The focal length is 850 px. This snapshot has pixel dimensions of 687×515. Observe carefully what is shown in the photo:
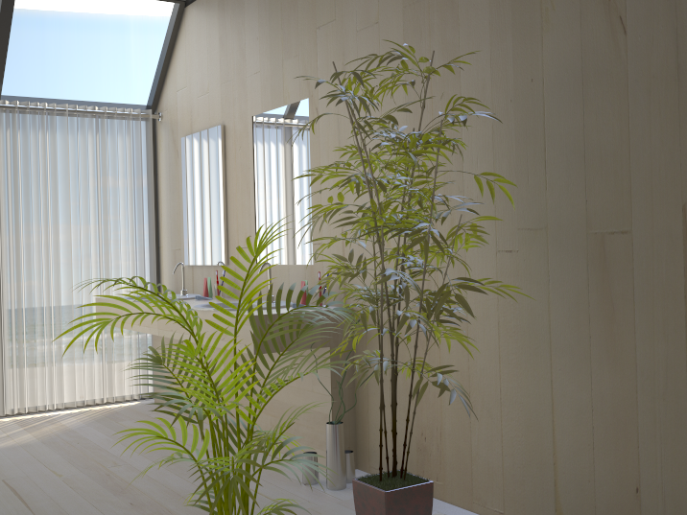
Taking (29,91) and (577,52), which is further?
(29,91)

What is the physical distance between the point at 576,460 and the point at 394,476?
63cm

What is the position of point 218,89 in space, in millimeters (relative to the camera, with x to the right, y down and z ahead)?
(-784, -1052, 5313)

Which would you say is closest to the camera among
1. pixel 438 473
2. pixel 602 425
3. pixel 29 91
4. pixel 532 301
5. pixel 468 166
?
pixel 602 425

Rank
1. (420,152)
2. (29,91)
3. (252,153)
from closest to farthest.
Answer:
1. (420,152)
2. (252,153)
3. (29,91)

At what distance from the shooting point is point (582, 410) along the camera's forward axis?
9.48 feet

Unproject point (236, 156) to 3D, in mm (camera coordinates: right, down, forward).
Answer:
(-645, -608, 5119)

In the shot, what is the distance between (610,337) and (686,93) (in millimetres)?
807

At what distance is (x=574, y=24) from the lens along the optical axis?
2.87 metres

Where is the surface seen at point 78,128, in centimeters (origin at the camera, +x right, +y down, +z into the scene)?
(-184, -90, 589)

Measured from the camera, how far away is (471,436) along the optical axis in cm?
338

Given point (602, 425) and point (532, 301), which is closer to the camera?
point (602, 425)

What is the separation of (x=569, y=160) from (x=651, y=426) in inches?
36.0

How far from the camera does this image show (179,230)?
5.92 m

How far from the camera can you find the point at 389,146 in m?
2.64

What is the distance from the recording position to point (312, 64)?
4.34 meters

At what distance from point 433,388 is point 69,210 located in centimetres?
327

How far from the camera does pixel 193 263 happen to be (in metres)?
5.67

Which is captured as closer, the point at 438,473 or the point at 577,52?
the point at 577,52

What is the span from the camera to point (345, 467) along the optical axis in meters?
3.85

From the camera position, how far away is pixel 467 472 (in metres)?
3.41

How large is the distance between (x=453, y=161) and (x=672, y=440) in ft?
4.52

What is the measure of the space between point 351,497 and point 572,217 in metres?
1.56
